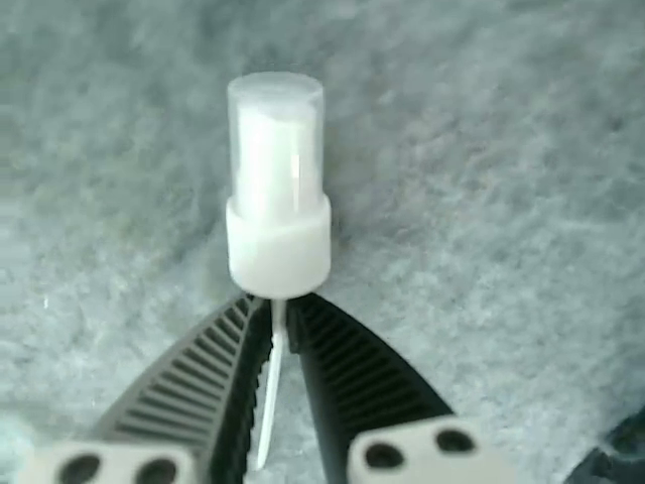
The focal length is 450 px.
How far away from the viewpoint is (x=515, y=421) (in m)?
0.161

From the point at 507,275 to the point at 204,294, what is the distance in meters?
0.082

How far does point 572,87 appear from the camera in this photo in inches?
3.88

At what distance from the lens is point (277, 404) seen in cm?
15.2

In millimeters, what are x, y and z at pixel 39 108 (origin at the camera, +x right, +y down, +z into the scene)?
(-59, -29, 96)

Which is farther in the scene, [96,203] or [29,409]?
[29,409]

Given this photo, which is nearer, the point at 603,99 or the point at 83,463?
the point at 83,463

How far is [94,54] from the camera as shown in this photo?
0.091m

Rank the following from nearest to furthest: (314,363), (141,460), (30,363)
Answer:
(141,460), (314,363), (30,363)

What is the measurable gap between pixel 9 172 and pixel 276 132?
0.207ft

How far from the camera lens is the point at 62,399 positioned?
14.9 centimetres

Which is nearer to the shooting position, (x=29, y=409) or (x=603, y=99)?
(x=603, y=99)

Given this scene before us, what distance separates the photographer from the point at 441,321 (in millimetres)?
132

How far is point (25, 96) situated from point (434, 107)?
0.086 m

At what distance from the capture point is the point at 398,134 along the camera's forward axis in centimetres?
10.1

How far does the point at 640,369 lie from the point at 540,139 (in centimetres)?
9.5

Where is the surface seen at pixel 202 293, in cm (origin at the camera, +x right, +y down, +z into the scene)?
(-3.3, 1.3, 12.4)

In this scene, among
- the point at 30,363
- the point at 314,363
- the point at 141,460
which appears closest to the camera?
the point at 141,460

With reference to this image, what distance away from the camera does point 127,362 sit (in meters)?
0.139

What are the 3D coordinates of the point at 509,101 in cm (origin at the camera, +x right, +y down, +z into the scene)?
(4.1, -3.2, 9.9)

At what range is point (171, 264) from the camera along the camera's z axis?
0.387 feet

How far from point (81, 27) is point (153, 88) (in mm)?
16

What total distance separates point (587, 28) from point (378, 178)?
0.170 ft
